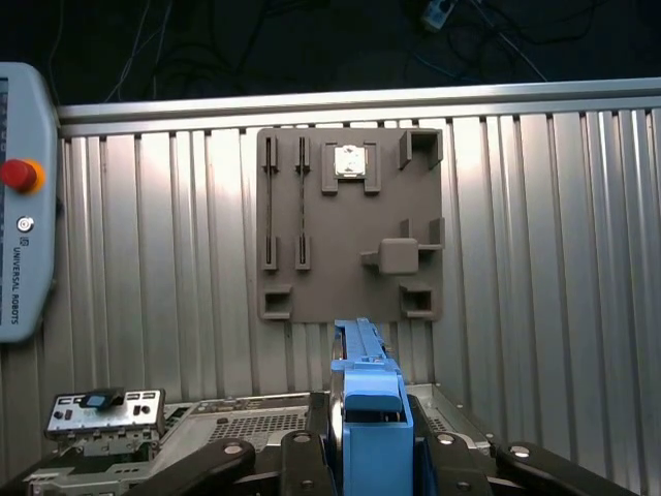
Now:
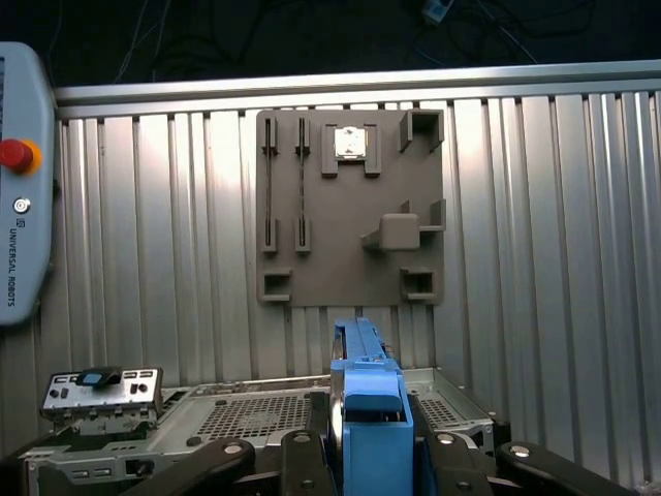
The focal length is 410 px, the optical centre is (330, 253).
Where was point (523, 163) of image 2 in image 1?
[521, 180]
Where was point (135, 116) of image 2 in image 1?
[137, 134]
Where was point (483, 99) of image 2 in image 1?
[482, 117]
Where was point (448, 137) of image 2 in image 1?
[447, 155]
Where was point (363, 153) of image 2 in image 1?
[362, 171]
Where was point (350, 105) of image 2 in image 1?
[350, 123]
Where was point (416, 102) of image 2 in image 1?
[415, 120]
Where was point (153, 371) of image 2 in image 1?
[156, 392]
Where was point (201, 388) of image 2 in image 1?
[203, 404]
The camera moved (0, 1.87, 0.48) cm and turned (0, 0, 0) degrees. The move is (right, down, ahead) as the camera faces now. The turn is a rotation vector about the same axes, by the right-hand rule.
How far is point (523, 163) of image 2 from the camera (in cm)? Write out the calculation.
In image 1: (521, 180)
Lens distortion: small
Corrected for the turn = (521, 180) rotated by (0, 0, 0) degrees = (521, 180)
Parallax in y = 180 - 163 = 17 px
Pixels from centre = 180 - 253 = -73 px
Depth = (focal length * move down - pixels from centre * move ahead) / parallax = (410 * 1.87 - (-73) * 0.48) / 17 = (766.7 - (-35.04)) / 17 = 801.74 / 17 = 47.2 cm
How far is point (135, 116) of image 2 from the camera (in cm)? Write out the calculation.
In image 1: (137, 134)
Lens distortion: small
Corrected for the turn = (137, 134) rotated by (0, 0, 0) degrees = (137, 134)
Parallax in y = 134 - 116 = 18 px
Pixels from centre = 134 - 253 = -119 px
Depth = (focal length * move down - pixels from centre * move ahead) / parallax = (410 * 1.87 - (-119) * 0.48) / 18 = (766.7 - (-57.12)) / 18 = 823.82 / 18 = 45.8 cm
